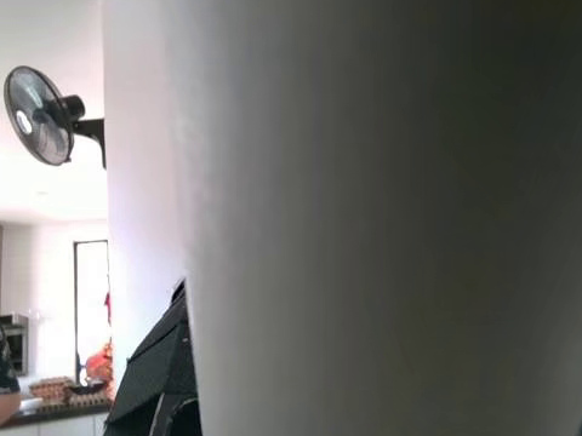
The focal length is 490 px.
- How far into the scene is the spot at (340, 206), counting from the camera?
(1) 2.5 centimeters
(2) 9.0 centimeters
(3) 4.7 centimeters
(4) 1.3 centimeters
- 3
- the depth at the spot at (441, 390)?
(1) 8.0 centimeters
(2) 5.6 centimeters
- 2
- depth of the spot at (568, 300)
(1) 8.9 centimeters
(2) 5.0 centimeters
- 2
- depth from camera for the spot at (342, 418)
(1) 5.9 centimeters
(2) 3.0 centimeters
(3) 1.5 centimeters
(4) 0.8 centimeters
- 1
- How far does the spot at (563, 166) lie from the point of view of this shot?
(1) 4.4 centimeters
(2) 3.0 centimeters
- 1
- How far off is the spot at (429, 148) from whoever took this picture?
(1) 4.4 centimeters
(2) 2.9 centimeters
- 1
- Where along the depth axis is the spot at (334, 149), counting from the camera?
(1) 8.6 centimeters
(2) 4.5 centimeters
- 2
